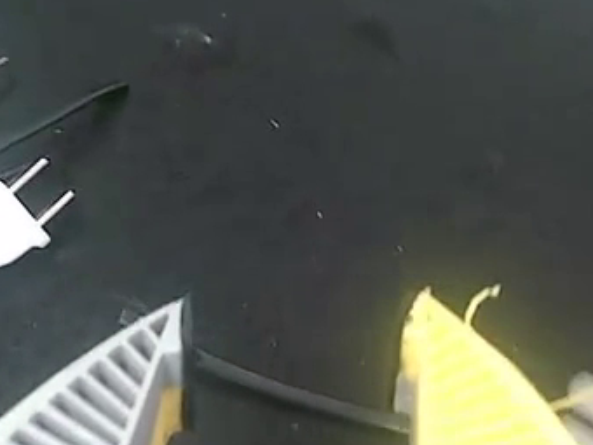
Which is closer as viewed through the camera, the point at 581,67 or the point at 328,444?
the point at 328,444

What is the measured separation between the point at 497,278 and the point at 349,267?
1.99 inches

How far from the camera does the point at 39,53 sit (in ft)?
0.932

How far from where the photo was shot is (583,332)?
25.9 cm

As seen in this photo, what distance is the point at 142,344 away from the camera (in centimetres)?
11.5

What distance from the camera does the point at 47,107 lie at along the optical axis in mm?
268

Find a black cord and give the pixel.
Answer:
(288, 397)

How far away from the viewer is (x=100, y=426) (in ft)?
0.316

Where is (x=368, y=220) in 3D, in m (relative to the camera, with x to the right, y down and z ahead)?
(0.024, -0.001, 0.269)

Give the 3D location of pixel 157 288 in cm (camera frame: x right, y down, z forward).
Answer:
(-4.1, 2.0, 23.5)

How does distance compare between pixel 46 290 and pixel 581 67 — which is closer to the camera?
pixel 46 290

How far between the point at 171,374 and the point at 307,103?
0.199 m

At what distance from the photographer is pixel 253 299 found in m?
0.240

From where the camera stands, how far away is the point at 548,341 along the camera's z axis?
0.833 feet

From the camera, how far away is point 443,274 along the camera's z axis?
0.857 ft

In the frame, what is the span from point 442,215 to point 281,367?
3.36 inches

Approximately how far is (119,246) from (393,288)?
0.285ft
